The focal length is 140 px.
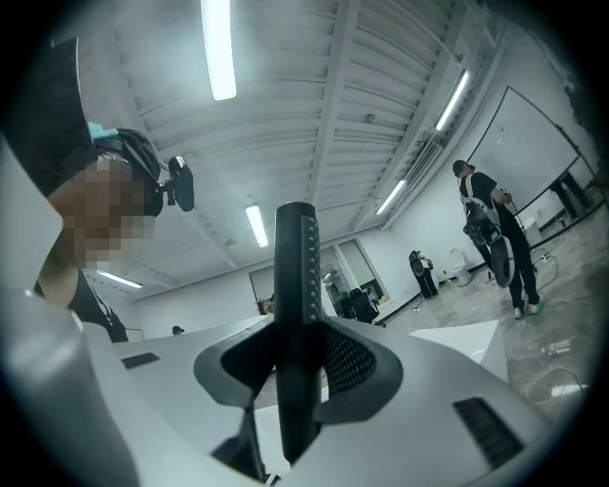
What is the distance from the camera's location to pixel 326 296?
11.648ft

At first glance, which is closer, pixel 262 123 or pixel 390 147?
pixel 262 123

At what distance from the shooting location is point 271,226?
282.8cm

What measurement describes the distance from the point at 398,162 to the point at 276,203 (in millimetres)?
2372

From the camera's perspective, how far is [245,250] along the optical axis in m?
3.154

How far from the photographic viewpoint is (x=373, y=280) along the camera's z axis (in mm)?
3901

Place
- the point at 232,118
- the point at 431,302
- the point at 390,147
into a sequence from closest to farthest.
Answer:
the point at 232,118, the point at 390,147, the point at 431,302

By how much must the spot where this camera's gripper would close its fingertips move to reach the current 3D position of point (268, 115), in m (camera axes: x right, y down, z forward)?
(-0.337, -1.373, 1.035)

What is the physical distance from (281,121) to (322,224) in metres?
2.539

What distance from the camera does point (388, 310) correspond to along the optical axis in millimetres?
3328

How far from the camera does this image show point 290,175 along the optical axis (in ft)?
6.349

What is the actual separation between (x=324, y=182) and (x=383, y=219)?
10.364 ft

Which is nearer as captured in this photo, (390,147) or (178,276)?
(390,147)

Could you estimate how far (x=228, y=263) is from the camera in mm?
3018

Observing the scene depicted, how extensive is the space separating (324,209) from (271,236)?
1.270 m

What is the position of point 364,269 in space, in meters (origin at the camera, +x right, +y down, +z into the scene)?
(1.845, 0.722, 4.029)

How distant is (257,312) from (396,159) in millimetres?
4370

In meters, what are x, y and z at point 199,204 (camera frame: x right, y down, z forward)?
(-1.418, -0.569, 1.682)

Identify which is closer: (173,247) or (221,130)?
(221,130)

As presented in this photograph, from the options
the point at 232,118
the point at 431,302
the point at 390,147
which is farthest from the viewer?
the point at 431,302

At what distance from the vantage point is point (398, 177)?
2859 millimetres

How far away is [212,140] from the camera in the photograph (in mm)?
1121

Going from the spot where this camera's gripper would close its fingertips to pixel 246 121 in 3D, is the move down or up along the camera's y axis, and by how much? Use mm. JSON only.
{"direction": "up", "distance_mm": 1292}

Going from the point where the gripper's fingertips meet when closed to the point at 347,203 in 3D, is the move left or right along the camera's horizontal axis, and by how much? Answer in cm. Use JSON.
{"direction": "right", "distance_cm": 103.8}

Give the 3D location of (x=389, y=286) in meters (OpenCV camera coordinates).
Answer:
(2.464, 1.176, 3.625)

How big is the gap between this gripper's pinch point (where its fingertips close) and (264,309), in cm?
355.8

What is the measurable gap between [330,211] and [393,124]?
2.056 metres
